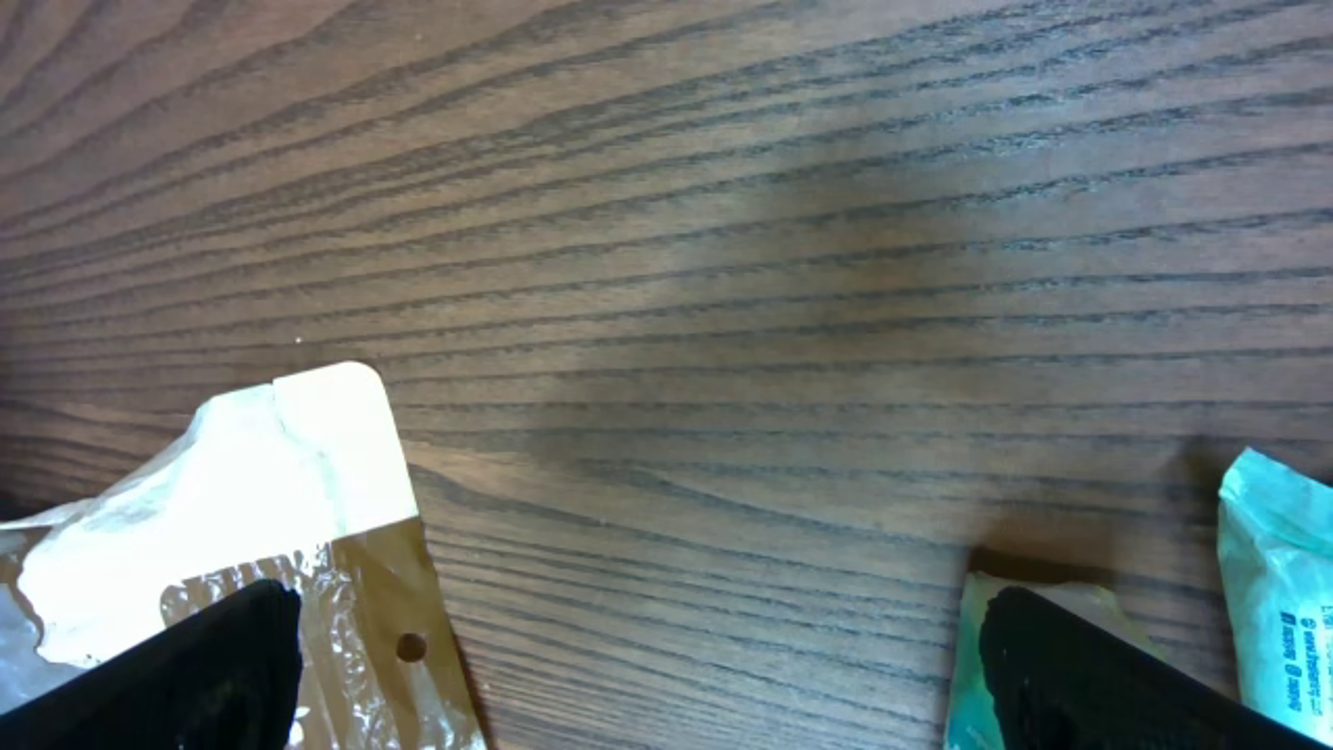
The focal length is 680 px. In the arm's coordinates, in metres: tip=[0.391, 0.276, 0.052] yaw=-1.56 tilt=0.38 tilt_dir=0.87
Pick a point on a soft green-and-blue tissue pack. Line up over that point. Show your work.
Soft green-and-blue tissue pack: at (1275, 532)
Going straight down, the gripper lands at: (737, 484)
Offset right in the image ≈ 0.086 m
Offset up in the image ≈ 0.010 m (measured in the arm's xy plane; from this camera angle, the point appears below the landing spot)
Image right, in the arm's axes = (cos(yaw), sin(yaw)) = (cos(-1.56), sin(-1.56)) = (0.011, -1.000)
Image up, in the arm's axes = (-sin(yaw), cos(yaw)) = (1.000, 0.011)
Move = offset right × image right + offset up × image up = 0.086 × (0.011, -1.000) + 0.010 × (1.000, 0.011) = (0.011, -0.086) m
Target = tip + move = (0.391, 0.276) + (0.011, -0.086) = (0.402, 0.190) m
Length of the move = √(0.011² + (-0.086)²) = 0.087 m
Already lined up (within 0.02 m)? 0.087 ≥ 0.02, so no
